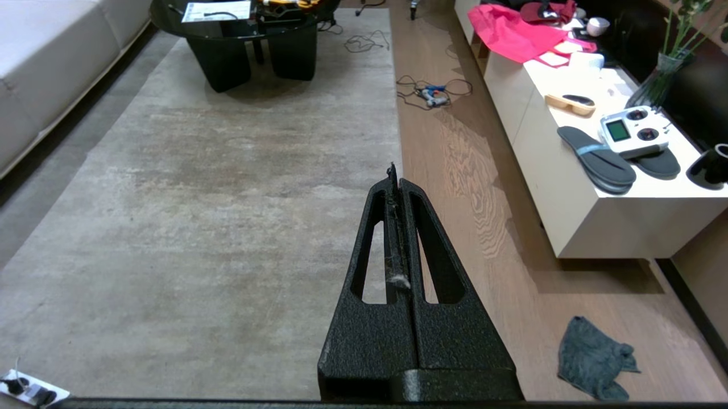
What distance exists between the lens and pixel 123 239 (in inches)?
52.89

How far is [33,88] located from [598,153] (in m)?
2.10

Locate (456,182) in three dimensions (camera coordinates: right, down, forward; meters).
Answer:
(0.398, -0.133, 1.549)

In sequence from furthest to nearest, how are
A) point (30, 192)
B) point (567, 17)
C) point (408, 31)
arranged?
point (408, 31), point (567, 17), point (30, 192)

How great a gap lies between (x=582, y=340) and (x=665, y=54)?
93.4 cm

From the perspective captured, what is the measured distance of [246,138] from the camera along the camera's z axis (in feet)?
5.63

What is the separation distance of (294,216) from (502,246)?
78.8 centimetres

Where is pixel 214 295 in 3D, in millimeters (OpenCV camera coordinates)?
(-487, 270, 1201)

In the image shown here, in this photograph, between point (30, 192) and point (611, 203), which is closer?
point (611, 203)

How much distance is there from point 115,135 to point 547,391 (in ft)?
6.69

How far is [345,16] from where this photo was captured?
257.9 cm

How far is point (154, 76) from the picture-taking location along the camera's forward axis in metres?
2.08

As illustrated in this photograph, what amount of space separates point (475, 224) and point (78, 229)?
1508 millimetres

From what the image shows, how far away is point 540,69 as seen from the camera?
1.39 meters

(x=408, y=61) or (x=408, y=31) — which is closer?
(x=408, y=61)

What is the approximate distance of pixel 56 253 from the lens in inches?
51.28

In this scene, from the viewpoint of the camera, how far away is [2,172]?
4.658ft

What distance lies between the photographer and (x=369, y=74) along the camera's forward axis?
6.867ft

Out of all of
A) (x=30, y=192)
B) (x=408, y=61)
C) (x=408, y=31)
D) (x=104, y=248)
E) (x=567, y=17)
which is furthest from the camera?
(x=408, y=31)

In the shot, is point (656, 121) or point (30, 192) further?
point (30, 192)

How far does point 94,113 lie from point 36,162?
382 millimetres

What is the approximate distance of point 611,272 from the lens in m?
1.26

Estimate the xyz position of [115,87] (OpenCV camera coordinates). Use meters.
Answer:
(-1.366, -0.701, 2.005)
